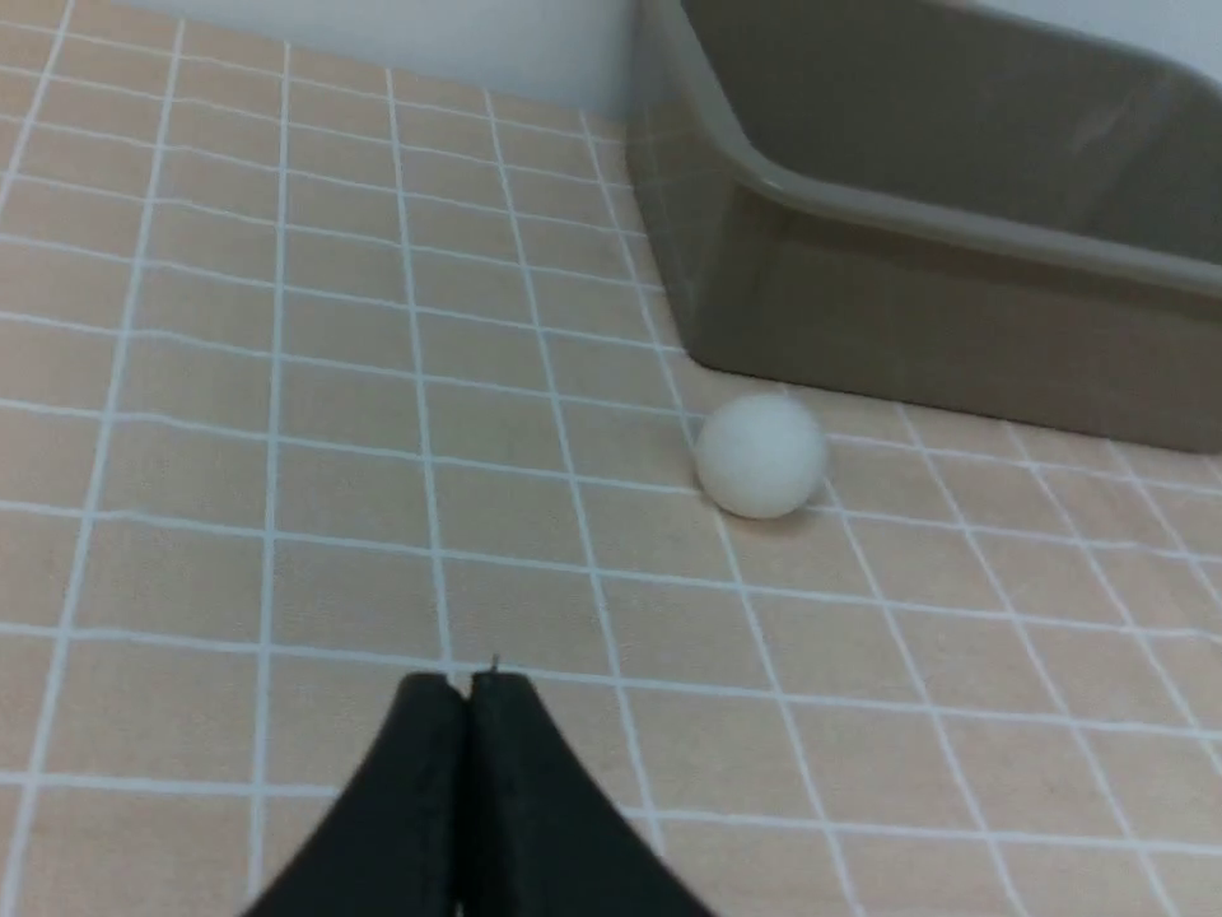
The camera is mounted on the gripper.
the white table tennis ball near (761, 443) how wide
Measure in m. Around 0.039 m.
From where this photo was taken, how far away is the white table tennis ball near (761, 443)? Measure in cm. Around 34.9 cm.
